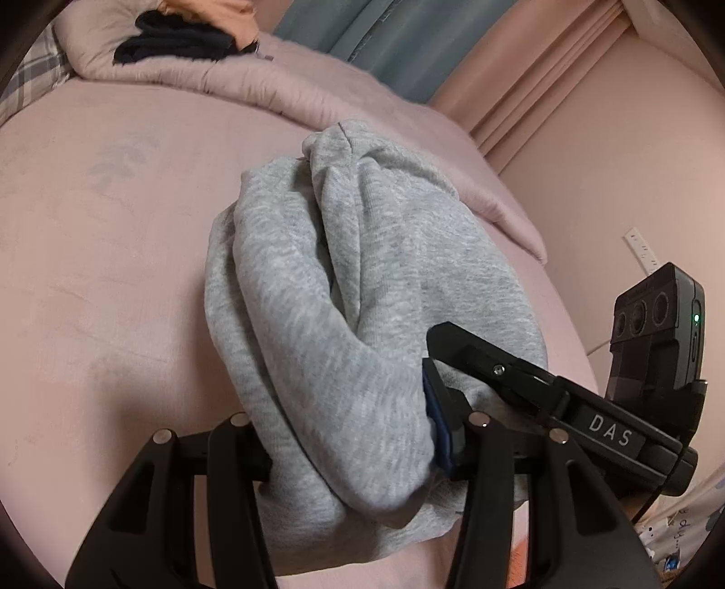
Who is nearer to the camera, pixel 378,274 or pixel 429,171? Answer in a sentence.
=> Of pixel 378,274 and pixel 429,171, the shallower in depth is pixel 378,274.
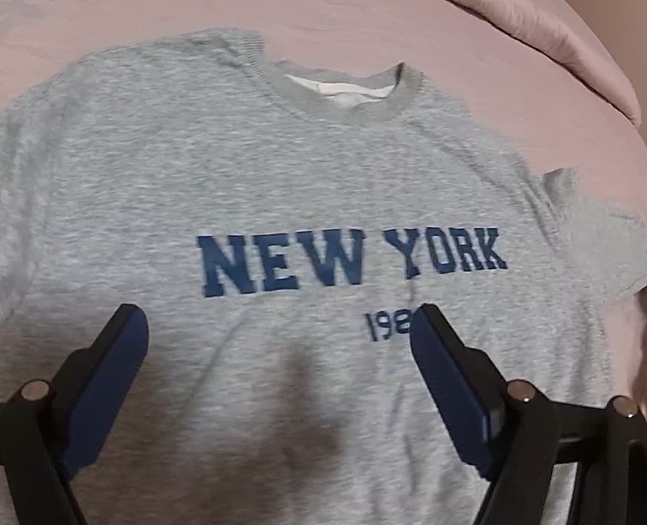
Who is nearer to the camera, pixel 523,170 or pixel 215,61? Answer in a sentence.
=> Of pixel 523,170 and pixel 215,61, the shallower in depth is pixel 215,61.
